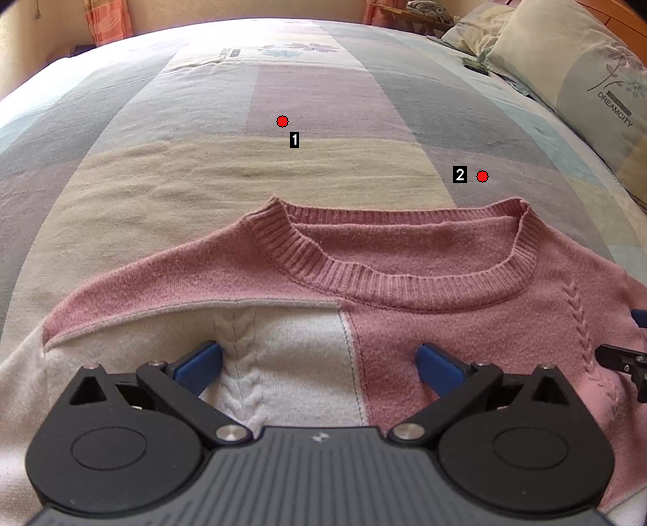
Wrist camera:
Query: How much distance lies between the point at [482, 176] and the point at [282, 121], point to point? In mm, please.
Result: 201 mm
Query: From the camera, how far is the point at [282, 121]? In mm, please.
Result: 264 mm
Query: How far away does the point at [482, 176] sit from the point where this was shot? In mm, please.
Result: 252 mm
